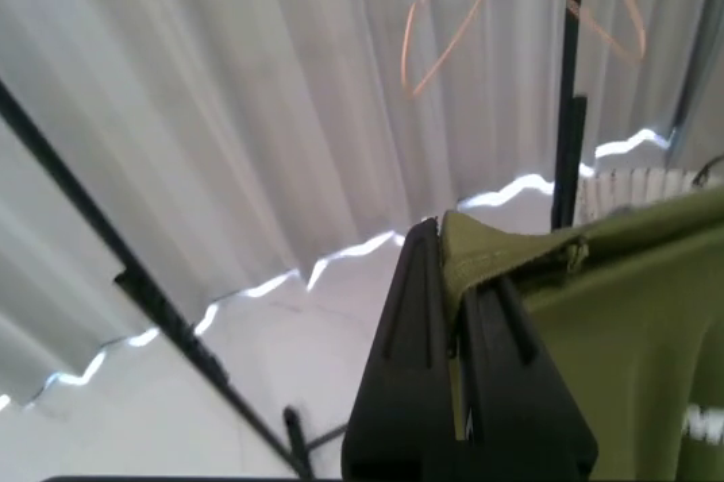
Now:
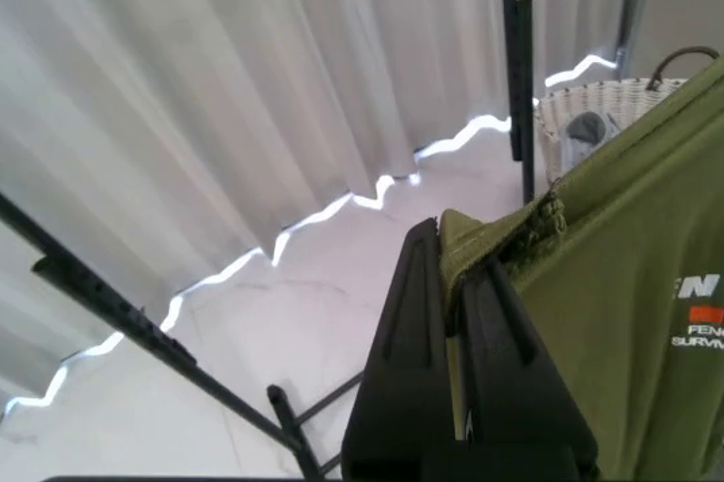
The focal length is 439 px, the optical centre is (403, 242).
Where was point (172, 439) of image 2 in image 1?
[188, 441]
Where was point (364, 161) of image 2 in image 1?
[409, 204]
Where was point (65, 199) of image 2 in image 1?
[136, 202]
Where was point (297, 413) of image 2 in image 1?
[308, 439]
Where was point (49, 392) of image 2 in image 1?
[87, 372]
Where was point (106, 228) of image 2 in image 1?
[165, 233]
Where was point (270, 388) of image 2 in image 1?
[287, 408]
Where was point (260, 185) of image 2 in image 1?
[308, 213]
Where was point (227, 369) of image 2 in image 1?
[249, 382]
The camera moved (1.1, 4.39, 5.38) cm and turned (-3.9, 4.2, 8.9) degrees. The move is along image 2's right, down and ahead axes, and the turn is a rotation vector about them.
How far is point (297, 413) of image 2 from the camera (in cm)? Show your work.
Match in image 1: (308, 439)
Lens distortion: small
Without the rotation = (308, 439) rotated by (3.9, -4.2, -8.9) degrees = (306, 421)
Disparity in x = 306 - 297 = 9 px, too small to triangulate
Estimated depth ≈ 111.4 cm
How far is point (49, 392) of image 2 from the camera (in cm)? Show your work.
Match in image 1: (87, 372)
Lens distortion: too large to triangulate
Estimated depth ≈ 133.0 cm
